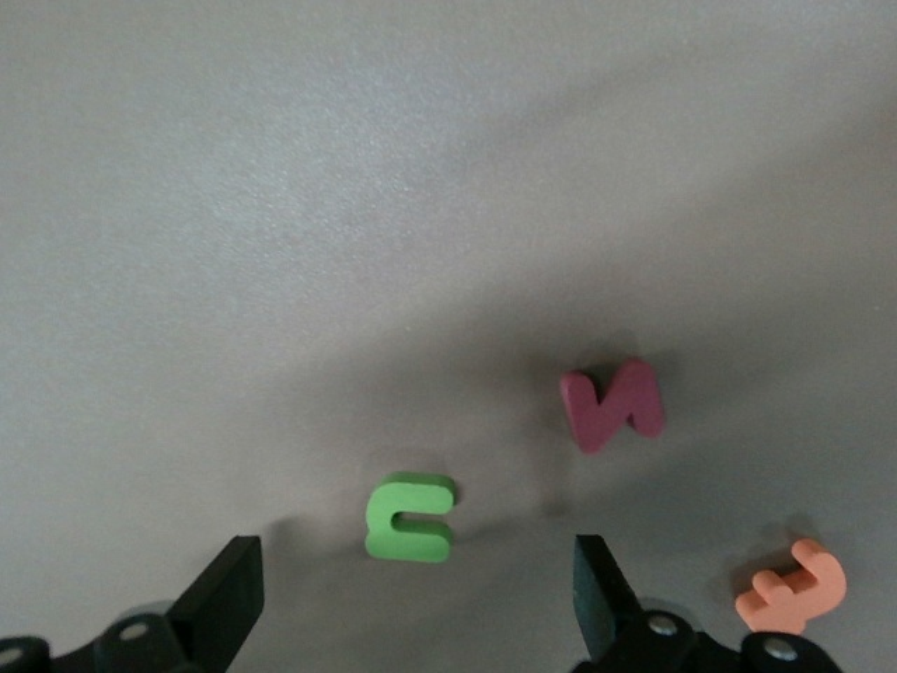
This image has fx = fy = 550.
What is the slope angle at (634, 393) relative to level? ~3 degrees.
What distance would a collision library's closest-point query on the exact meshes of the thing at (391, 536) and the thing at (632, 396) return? ~0.036 m.
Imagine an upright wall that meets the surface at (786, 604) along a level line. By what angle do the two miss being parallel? ~87 degrees.
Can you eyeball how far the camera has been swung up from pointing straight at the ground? ~7 degrees.
